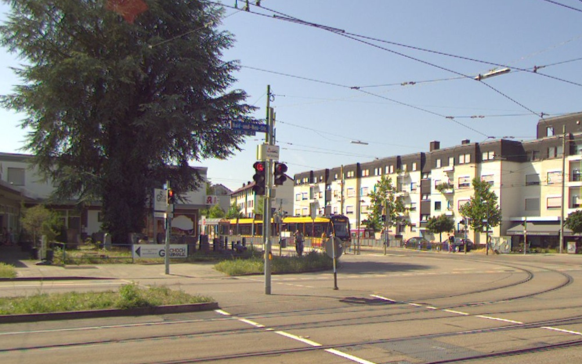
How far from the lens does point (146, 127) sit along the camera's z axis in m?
32.8

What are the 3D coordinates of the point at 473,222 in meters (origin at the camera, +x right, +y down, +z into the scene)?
(18.71, 4.02, 58.08)

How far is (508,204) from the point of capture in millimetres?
67460

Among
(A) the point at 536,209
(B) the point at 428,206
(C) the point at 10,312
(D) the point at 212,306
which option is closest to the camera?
(C) the point at 10,312

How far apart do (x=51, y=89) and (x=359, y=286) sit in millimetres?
23255

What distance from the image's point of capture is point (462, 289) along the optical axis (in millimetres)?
14872

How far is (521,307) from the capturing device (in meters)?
11.7

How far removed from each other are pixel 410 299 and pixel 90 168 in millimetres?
28575

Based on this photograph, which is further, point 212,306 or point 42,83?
point 42,83

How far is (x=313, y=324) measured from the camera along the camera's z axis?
9.21 m

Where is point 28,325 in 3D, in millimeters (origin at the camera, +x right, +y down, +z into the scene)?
(-4045, 2136, 8771)

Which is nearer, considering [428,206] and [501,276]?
[501,276]

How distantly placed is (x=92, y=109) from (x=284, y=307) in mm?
26584

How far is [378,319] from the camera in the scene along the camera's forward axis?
9918 millimetres

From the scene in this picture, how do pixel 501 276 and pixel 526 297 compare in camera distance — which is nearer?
pixel 526 297

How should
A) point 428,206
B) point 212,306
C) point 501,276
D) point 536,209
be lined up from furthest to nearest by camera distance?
point 428,206, point 536,209, point 501,276, point 212,306

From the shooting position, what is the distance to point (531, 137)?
220ft

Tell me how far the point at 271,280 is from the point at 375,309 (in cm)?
637

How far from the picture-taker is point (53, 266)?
816 inches

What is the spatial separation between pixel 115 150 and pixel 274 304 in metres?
24.4

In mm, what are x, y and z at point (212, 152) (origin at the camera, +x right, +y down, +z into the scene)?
(-5240, -1820, 38759)

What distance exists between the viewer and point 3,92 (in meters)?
35.0

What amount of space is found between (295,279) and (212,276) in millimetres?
3305
